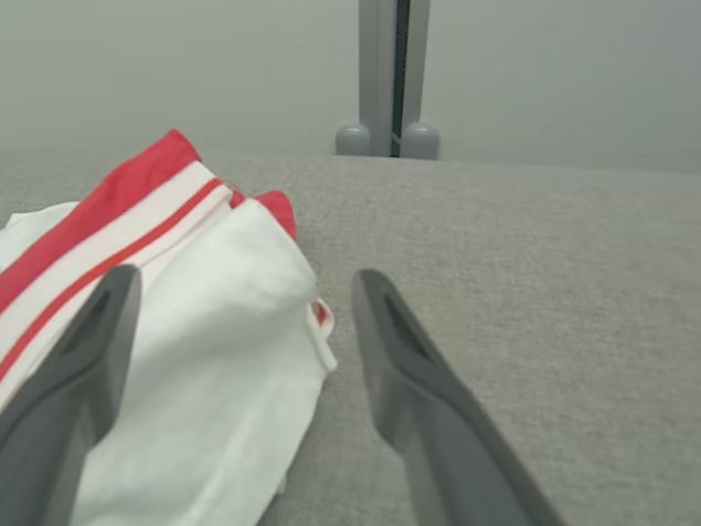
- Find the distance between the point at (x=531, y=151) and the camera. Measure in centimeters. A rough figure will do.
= 61
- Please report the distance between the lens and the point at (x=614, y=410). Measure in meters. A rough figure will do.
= 0.18
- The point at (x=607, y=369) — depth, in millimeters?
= 189
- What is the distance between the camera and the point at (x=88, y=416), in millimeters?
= 76
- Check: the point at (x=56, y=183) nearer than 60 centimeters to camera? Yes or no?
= yes
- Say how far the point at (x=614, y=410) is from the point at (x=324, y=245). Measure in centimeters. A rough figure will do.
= 12
